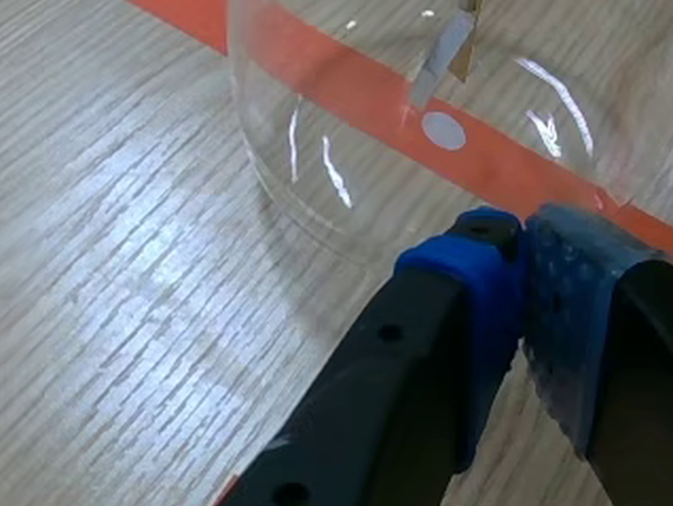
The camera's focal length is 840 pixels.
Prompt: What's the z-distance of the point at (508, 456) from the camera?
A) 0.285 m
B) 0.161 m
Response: B

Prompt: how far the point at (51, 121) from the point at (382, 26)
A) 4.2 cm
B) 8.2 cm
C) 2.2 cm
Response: B

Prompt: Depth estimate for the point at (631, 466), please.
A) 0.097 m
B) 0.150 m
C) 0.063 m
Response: A

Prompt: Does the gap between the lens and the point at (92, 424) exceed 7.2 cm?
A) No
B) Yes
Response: B

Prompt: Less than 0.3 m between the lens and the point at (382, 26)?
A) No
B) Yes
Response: B

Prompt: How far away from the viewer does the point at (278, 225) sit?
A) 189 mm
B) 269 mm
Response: A

